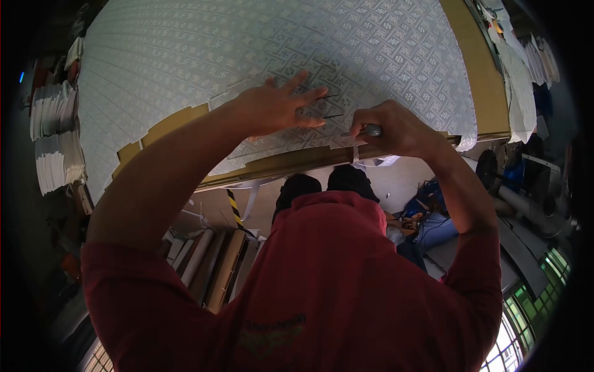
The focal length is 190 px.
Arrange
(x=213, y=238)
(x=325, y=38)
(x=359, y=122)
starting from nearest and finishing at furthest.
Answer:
(x=359, y=122) < (x=325, y=38) < (x=213, y=238)

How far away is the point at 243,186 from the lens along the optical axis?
57.1 centimetres

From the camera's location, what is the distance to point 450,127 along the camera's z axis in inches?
11.98

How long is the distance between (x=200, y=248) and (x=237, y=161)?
135.4cm

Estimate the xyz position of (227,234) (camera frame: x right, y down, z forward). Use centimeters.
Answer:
(-57.1, 45.5, 151.9)

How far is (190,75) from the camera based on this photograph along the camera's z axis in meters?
0.35

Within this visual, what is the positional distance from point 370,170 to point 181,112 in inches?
46.24

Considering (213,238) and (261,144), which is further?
(213,238)

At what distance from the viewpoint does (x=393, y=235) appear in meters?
1.30

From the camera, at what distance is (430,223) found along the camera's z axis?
1067 mm

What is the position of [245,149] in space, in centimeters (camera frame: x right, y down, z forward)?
(-10.2, -6.7, 38.5)

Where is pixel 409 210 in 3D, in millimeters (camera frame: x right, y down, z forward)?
(890, 222, 1259)

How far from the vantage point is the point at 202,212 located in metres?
1.58

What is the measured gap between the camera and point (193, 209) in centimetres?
157.2

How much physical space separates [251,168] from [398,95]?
34.7cm

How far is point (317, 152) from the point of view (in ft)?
1.23

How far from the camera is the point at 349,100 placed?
1.083 feet

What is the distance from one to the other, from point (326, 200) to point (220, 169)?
269 mm

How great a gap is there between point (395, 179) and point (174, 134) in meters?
1.40

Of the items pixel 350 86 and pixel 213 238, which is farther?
pixel 213 238

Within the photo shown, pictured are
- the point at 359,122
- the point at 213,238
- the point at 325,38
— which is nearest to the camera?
the point at 359,122

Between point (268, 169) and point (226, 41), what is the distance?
1.022 feet
